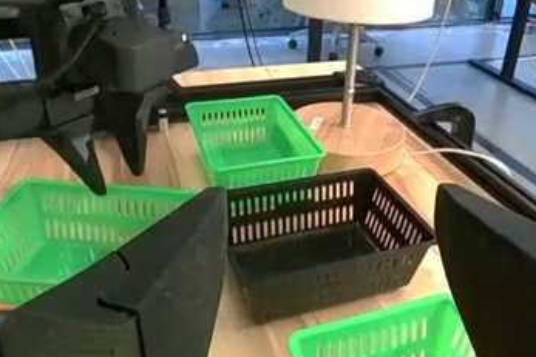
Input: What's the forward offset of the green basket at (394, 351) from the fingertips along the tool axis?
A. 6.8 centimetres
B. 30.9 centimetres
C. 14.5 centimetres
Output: C
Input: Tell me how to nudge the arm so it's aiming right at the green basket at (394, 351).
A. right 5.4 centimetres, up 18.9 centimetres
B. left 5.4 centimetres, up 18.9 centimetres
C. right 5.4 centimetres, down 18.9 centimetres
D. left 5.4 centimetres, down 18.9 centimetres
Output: C
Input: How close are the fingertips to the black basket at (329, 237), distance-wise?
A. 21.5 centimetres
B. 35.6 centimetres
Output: B
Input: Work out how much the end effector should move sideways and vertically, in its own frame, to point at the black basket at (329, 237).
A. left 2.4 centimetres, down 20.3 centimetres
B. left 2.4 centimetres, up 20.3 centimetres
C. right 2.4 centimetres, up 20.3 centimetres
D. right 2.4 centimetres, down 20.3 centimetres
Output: D
